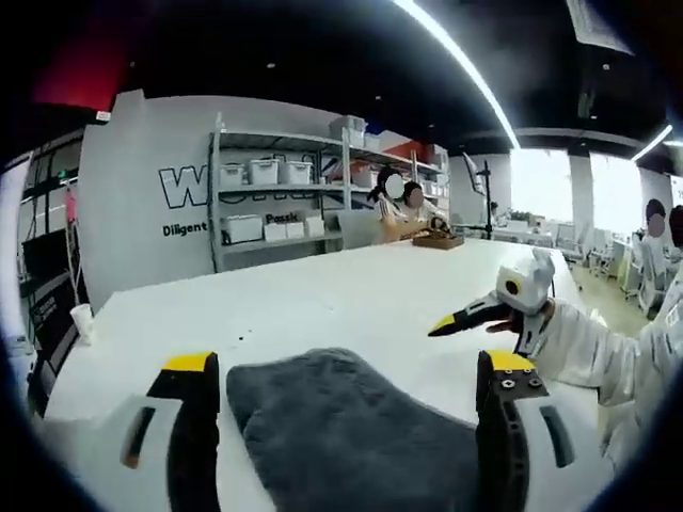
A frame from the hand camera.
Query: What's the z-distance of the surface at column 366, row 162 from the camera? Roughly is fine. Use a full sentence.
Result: Seen from the camera, the surface at column 366, row 162 lies at a depth of 12 feet.
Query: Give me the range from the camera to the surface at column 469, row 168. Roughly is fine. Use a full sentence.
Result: The estimated depth of the surface at column 469, row 168 from the camera is 6 feet.
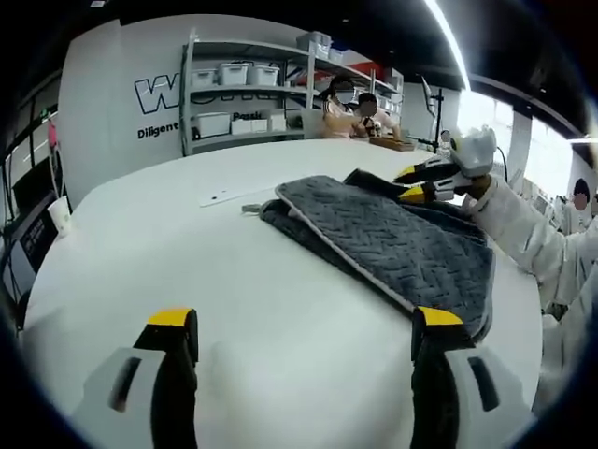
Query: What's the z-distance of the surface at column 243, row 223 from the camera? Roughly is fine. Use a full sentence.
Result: Seen from the camera, the surface at column 243, row 223 lies at a depth of 1 foot.
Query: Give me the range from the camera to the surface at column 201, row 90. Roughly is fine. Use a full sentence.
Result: The estimated depth of the surface at column 201, row 90 from the camera is 5 feet.
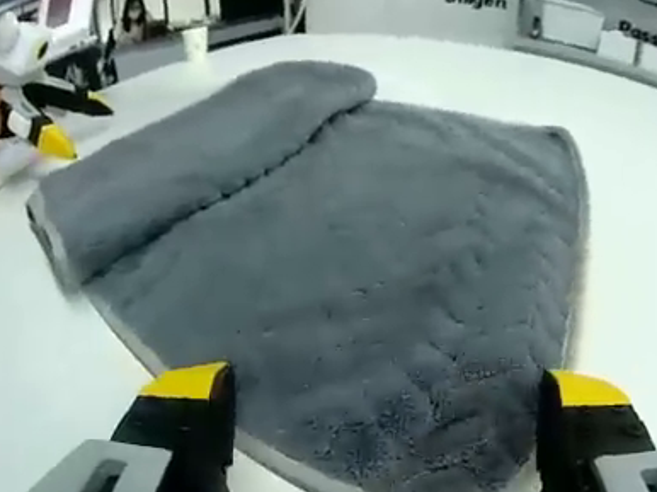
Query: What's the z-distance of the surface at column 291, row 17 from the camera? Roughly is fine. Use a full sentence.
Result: Seen from the camera, the surface at column 291, row 17 lies at a depth of 8 feet.
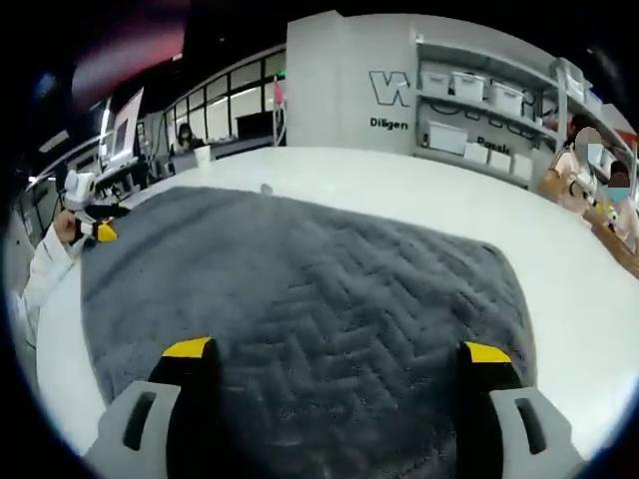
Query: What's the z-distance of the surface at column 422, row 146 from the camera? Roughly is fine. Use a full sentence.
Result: Seen from the camera, the surface at column 422, row 146 lies at a depth of 6 feet.
